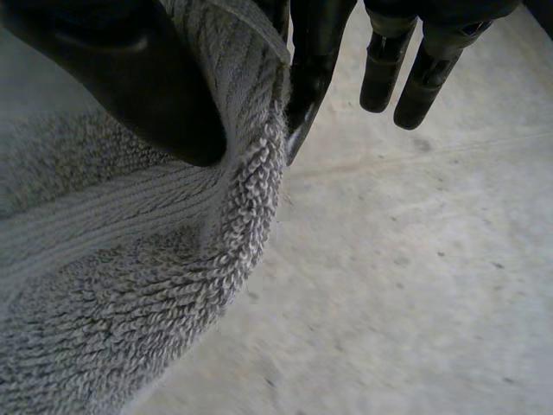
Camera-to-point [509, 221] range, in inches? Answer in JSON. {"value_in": 26.5}
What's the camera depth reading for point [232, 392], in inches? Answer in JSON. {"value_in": 18.6}
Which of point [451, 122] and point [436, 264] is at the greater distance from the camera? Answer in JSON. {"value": "point [451, 122]"}
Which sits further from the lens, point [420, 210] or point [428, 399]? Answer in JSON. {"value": "point [420, 210]"}
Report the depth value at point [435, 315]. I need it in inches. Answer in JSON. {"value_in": 22.1}
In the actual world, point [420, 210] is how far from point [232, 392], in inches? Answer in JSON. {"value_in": 18.2}
